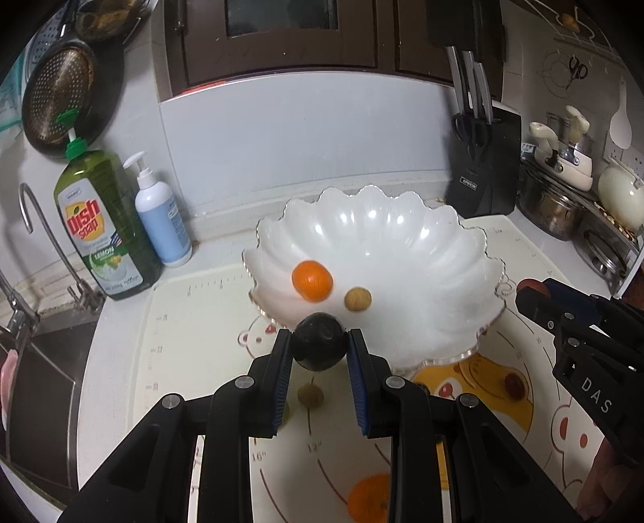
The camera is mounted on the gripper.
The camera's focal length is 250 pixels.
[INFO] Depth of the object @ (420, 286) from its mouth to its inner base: 0.06 metres
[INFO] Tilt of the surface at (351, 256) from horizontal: 7°
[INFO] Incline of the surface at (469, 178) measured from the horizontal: 78°
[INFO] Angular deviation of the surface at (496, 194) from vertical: 1°
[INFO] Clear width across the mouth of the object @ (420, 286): 0.27 metres
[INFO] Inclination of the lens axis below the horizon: 41°
